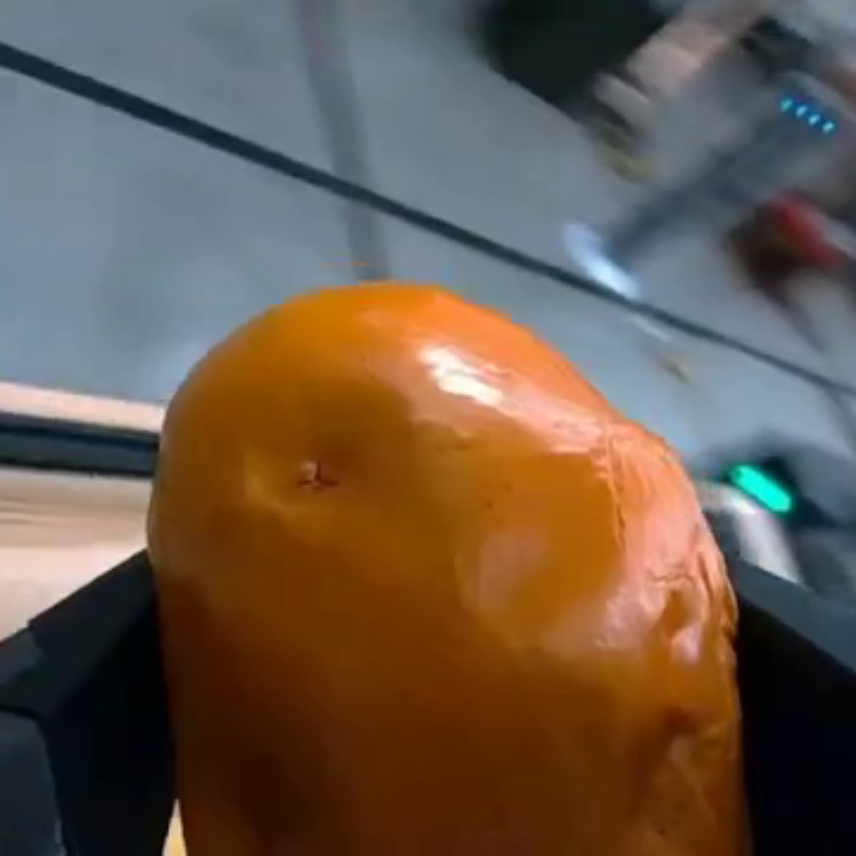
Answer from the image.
* **the glossy round orange toy fruit seen at (429, 571) distance from fingertips:** 0.04 m.
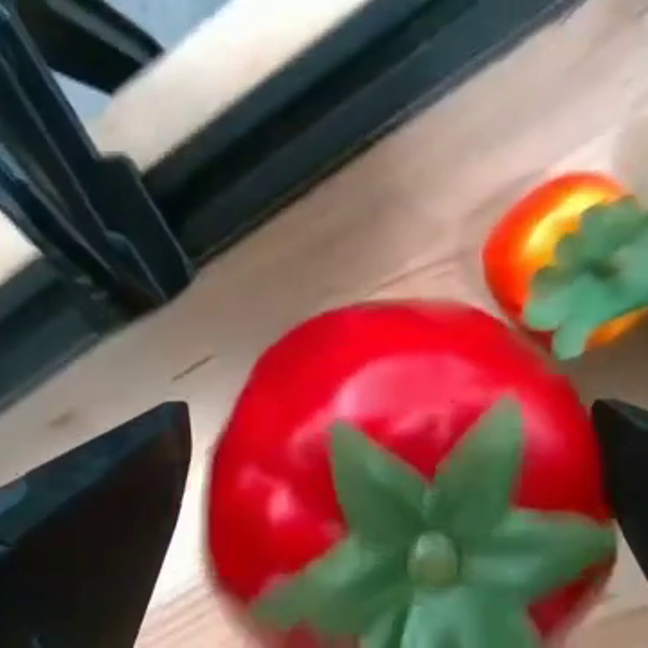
* **the red tomato seen at (409, 470) distance from fingertips:** 0.02 m.
